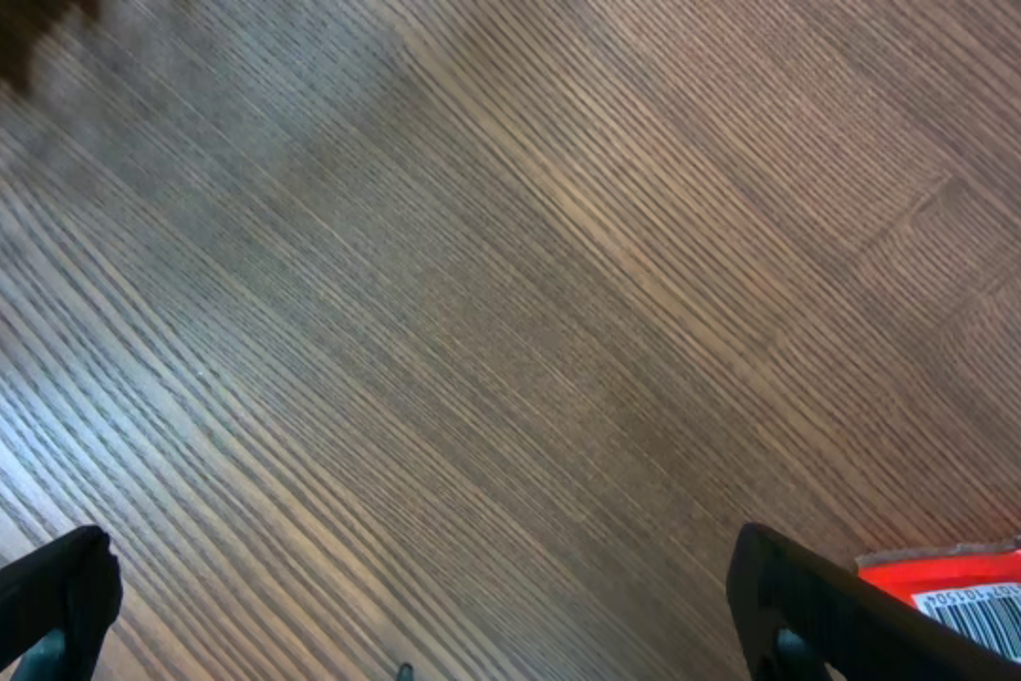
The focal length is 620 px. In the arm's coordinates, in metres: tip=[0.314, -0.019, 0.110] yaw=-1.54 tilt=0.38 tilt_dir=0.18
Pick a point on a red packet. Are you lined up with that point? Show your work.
Red packet: at (963, 583)
Spot straight below the gripper: (443, 411)
Error right in the picture ≈ 0.175 m
Error up in the picture ≈ -0.054 m
Picture right, in the arm's axes = (cos(yaw), sin(yaw)) = (cos(-1.54), sin(-1.54)) = (0.031, -1.000)
Picture up, in the arm's axes = (-sin(yaw), cos(yaw)) = (1.000, 0.031)
Move = error right × picture right + error up × picture up = 0.175 × (0.031, -1.000) + (-0.054) × (1.000, 0.031) = (-0.049, -0.177) m
New position = tip + move = (0.314, -0.019) + (-0.049, -0.177) = (0.265, -0.196) m
Length of the move = √((-0.049)² + (-0.177)²) = 0.184 m
Lined up (within 0.02 m)? 0.184 ≥ 0.02, so no
